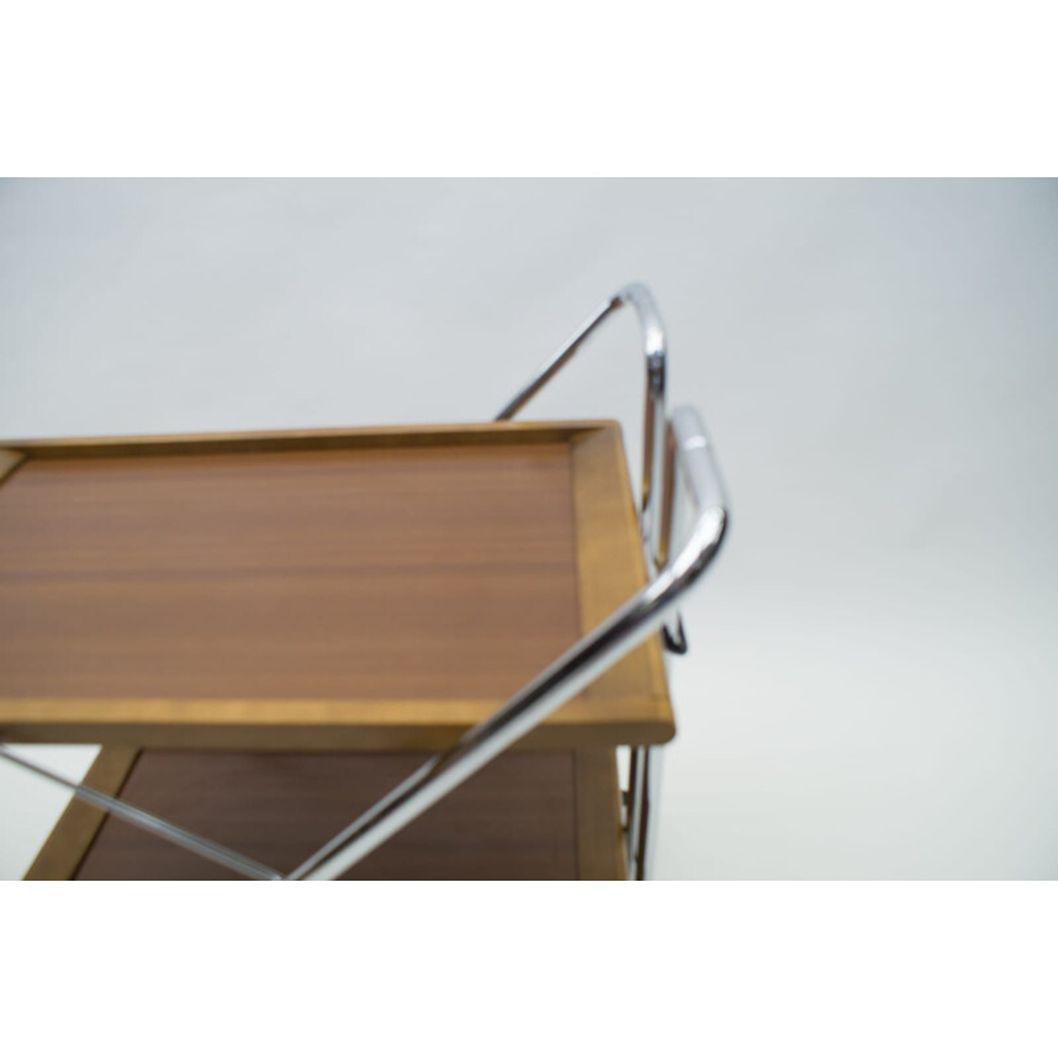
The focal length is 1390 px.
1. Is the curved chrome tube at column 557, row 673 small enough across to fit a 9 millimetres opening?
No.
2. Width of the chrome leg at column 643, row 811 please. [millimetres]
24
